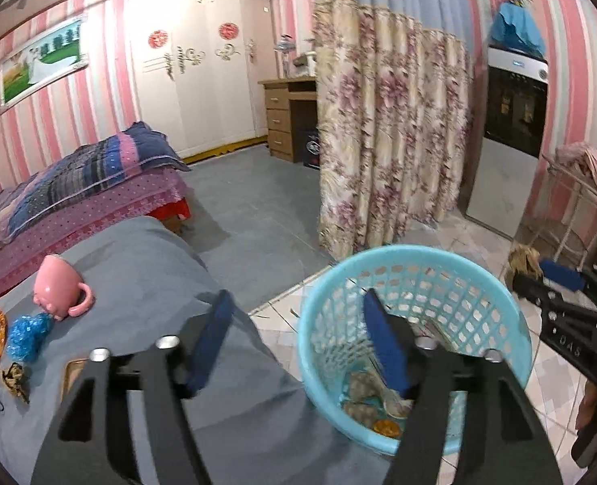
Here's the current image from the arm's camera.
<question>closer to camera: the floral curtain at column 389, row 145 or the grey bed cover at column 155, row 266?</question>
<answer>grey bed cover</answer>
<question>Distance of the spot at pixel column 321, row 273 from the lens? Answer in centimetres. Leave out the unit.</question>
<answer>100.7</answer>
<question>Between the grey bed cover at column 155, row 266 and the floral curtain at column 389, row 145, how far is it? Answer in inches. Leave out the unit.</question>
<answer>29.7</answer>
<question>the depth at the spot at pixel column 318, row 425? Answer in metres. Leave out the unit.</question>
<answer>0.152</answer>
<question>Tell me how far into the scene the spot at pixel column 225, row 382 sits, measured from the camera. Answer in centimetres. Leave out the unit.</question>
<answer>18.4</answer>
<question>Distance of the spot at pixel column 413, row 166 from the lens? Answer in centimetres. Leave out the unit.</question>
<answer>86.8</answer>
